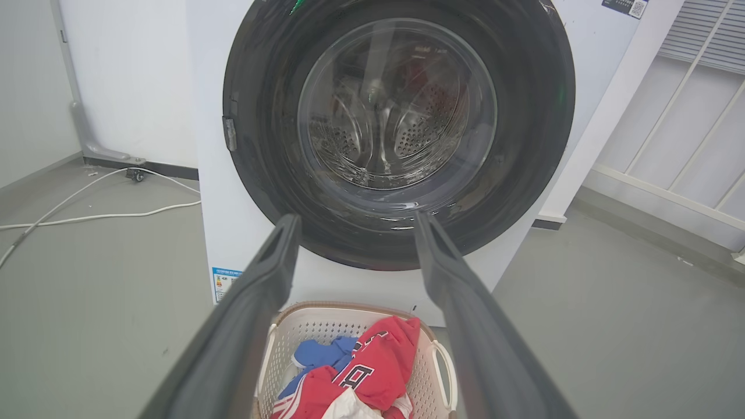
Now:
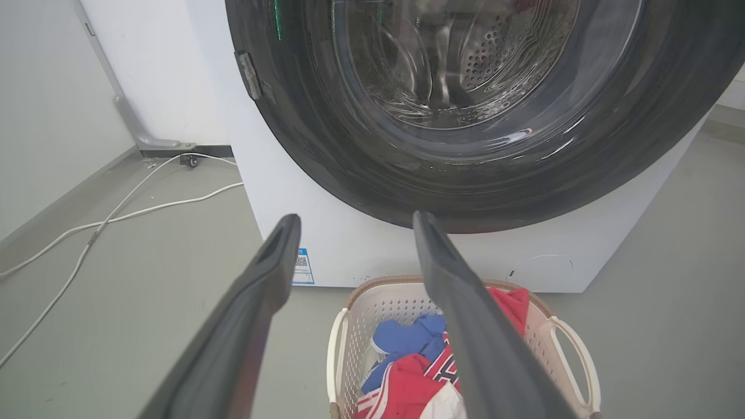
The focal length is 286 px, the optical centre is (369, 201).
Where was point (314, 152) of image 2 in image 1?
[269, 194]
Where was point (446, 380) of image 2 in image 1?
[347, 386]
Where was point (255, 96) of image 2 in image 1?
[231, 149]
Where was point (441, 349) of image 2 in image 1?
[347, 363]
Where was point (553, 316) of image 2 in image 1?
[435, 340]
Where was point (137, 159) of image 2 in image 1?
[78, 164]
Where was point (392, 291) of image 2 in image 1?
[316, 314]
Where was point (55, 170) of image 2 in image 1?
out of view
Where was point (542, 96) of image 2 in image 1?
[439, 177]
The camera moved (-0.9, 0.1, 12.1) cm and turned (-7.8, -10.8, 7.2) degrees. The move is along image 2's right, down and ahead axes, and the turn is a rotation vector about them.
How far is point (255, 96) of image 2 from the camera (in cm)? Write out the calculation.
Same point in image 1: (231, 149)
Lens distortion: small
With the camera's turn undone = (231, 149) rotated by (7.8, 10.8, -7.2) degrees = (282, 127)
Parallax in y = 127 − 96 = 31 px
Pixels from centre = 127 − 201 = -74 px
Depth = (focal length × move down − pixels from centre × move ahead) / parallax = (286 × 0.1 − (-74) × 12.1) / 31 = (28.6 − (-895.4)) / 31 = 924 / 31 = 29.8 cm
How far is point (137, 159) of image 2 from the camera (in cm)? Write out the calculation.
Same point in image 1: (78, 164)
Lens distortion: too large to triangulate
Depth ≈ 108.4 cm
